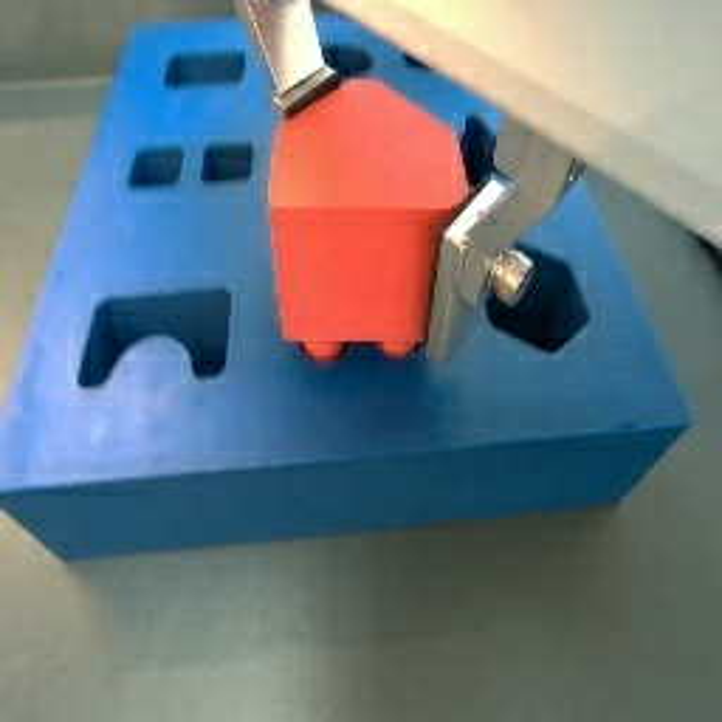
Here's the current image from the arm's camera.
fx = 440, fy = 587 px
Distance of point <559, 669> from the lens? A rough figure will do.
154 mm
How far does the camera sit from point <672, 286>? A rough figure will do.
243 mm
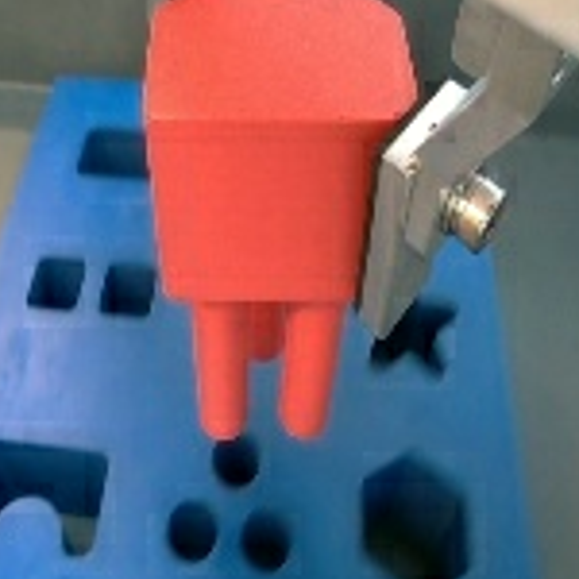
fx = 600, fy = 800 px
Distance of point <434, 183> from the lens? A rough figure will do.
106 mm
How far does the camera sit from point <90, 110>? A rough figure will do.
322 mm
